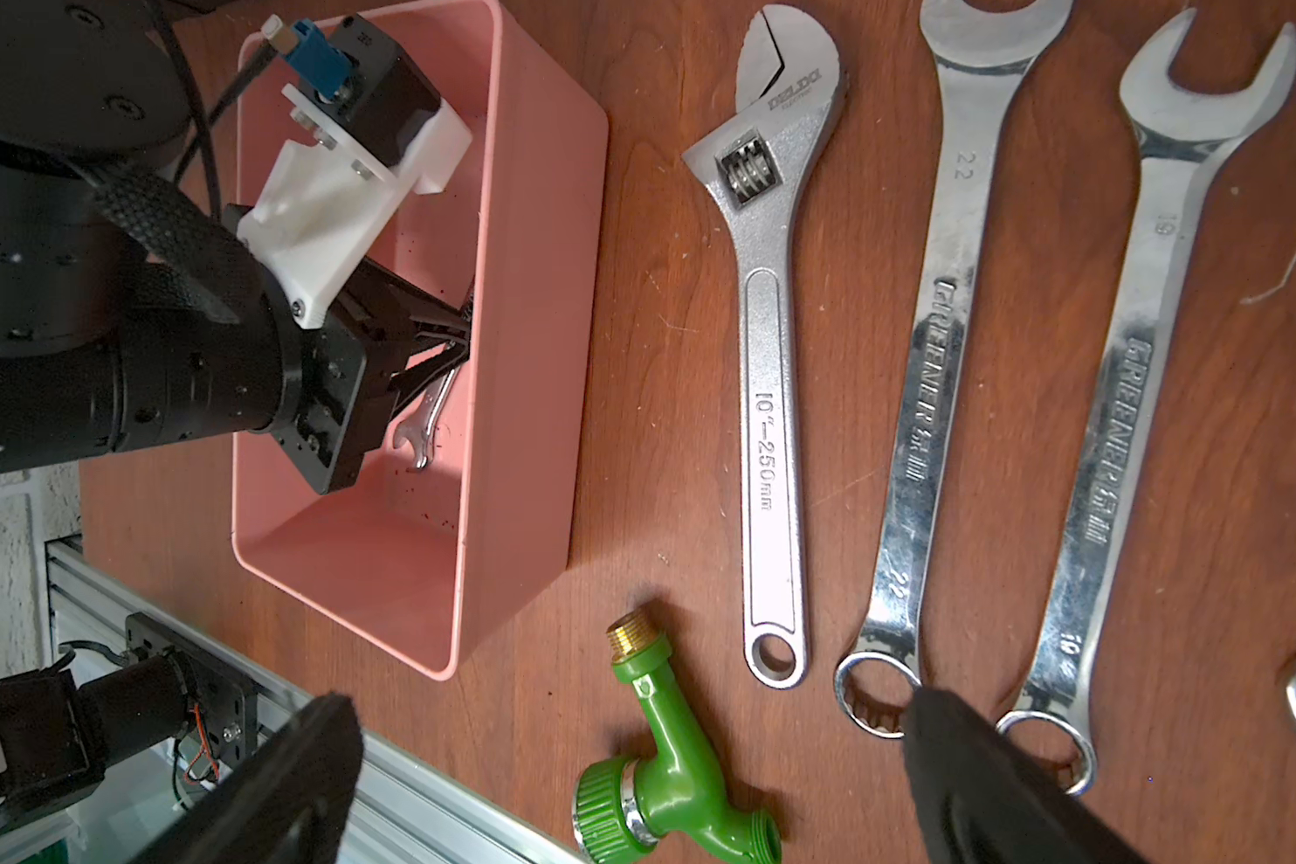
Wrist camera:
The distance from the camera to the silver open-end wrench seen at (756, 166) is 22.0 cm.
